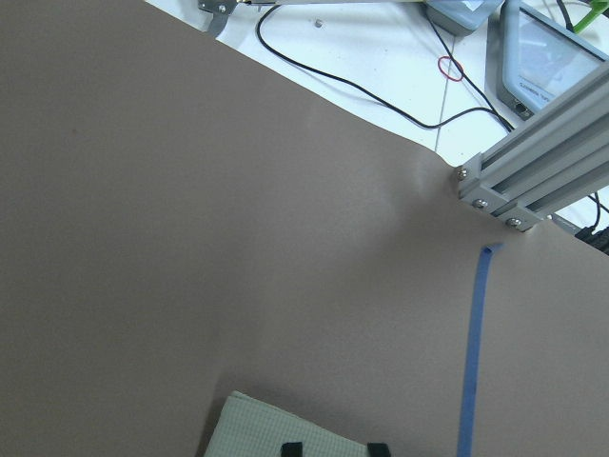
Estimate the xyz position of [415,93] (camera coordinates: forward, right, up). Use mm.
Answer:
(541, 135, 168)

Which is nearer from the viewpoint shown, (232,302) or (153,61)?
(232,302)

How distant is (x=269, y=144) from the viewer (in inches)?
11.50

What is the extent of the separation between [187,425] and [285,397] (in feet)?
0.167

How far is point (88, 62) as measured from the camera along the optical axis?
10.42 inches

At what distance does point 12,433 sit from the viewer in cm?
18.3

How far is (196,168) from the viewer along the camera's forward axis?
26.5 cm

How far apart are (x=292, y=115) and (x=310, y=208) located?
0.236 feet

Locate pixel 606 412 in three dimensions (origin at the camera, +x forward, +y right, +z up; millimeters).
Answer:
(314, 215, -130)

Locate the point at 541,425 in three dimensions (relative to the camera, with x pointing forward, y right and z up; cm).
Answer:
(28.8, 15.5, -12.7)

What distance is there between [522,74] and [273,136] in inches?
18.56

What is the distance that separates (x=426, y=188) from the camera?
1.081 ft

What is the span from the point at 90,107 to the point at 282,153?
0.117m

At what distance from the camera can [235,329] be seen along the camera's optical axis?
0.236 meters

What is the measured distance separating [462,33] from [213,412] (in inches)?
23.89

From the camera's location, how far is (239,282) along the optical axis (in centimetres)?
24.7

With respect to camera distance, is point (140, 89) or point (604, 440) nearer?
point (140, 89)

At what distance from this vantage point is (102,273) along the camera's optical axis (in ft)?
0.725

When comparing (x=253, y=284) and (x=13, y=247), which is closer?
(x=13, y=247)

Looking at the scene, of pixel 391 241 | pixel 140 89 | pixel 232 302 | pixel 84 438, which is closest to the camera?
pixel 84 438

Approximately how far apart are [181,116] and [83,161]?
0.213 ft

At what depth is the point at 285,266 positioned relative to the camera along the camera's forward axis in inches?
10.30

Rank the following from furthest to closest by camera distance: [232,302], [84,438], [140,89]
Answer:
[140,89]
[232,302]
[84,438]
